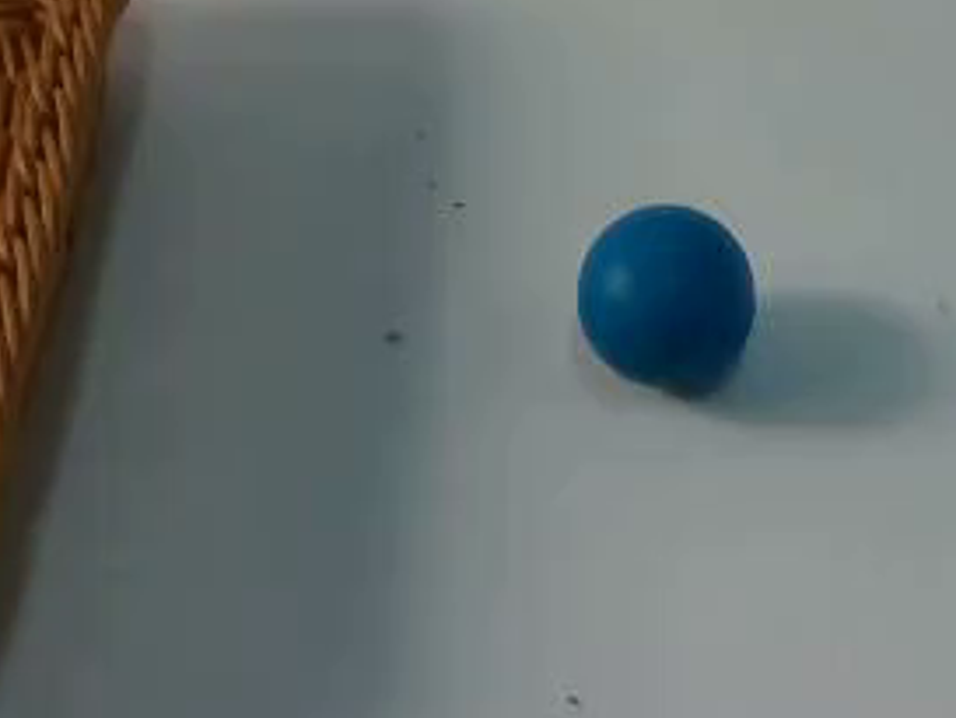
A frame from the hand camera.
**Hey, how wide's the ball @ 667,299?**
4.0 cm

